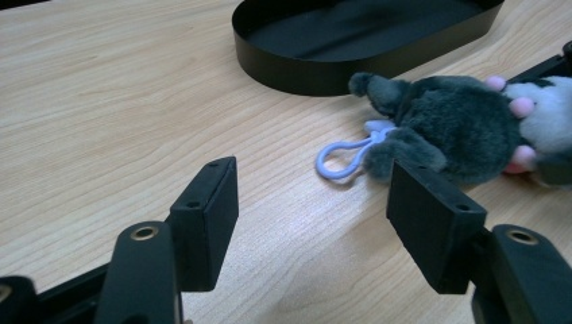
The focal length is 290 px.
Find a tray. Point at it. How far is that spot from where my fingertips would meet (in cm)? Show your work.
Where the fingertips would meet: at (311, 181), depth ≈ 11.4 cm
Tray: at (308, 42), depth ≈ 27.8 cm
Ahead = object depth - fingertip depth = 27.8 - 11.4 = 16.4 cm
Right of the fingertips ≈ 1.1 cm
Down from the fingertips ≈ -12.1 cm
Total distance = √(ahead² + right² + down²) = √(16.4² + 1.1² + (-12.1)²) = 20.4 cm
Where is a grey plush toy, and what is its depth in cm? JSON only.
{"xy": [455, 135], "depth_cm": 14.5}
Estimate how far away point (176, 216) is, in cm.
6.9
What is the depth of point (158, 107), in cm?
22.5
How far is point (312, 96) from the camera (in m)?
0.230
